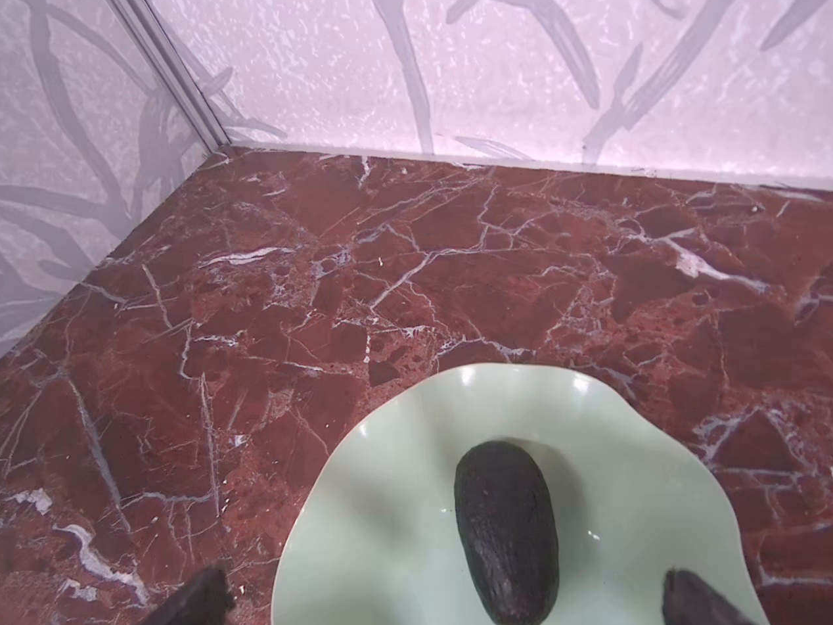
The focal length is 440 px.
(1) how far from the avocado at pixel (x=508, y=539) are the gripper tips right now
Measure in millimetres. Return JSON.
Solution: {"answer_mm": 144}
